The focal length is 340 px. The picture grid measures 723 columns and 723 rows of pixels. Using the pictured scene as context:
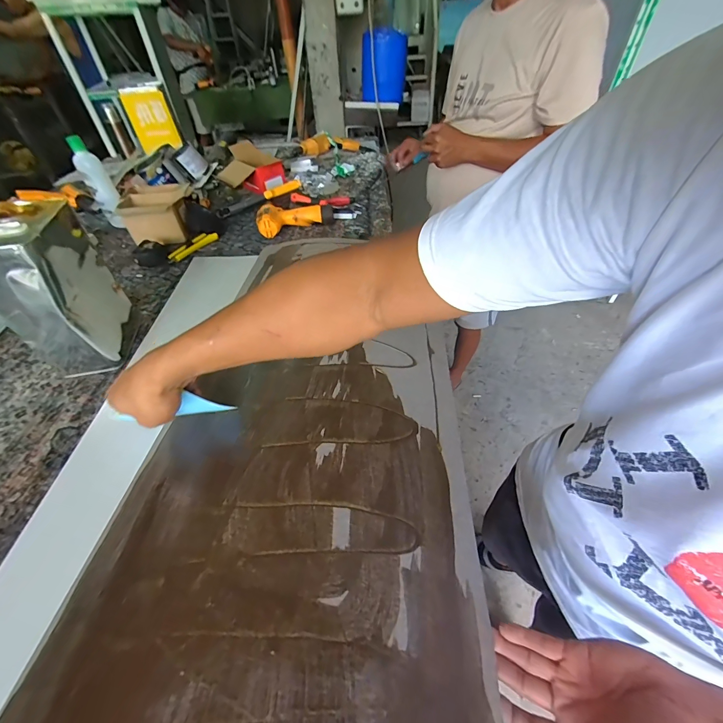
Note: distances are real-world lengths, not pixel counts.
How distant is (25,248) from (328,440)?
456mm

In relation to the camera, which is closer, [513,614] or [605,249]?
[605,249]

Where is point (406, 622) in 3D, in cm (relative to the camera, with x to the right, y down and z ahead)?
(4.1, 23.7, 30.6)

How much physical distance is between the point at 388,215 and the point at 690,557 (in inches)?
36.46

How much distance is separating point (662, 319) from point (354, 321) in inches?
8.44

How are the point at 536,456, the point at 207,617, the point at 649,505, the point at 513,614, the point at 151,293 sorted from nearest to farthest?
the point at 649,505 → the point at 207,617 → the point at 536,456 → the point at 151,293 → the point at 513,614

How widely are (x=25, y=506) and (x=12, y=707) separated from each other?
0.21m

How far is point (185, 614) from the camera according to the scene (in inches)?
11.70

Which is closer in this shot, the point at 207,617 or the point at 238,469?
the point at 207,617

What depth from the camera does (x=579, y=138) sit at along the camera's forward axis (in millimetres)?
172

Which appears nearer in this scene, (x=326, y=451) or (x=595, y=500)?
(x=595, y=500)

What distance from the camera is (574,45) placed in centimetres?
65.7

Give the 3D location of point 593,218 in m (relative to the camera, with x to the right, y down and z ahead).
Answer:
(0.122, -0.075, 0.177)

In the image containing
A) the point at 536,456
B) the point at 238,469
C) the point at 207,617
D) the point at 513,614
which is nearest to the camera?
the point at 207,617

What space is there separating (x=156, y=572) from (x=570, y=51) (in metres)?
1.09

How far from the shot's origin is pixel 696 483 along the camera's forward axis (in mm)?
217

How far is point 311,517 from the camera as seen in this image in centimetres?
35.2

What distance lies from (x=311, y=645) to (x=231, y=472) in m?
0.19

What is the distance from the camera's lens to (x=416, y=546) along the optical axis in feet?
1.16

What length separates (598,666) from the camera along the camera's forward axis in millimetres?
287

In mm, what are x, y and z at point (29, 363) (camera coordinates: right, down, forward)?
(-594, 3, 602)

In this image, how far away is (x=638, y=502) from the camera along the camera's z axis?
268 mm

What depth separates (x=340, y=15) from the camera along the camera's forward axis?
1.87m
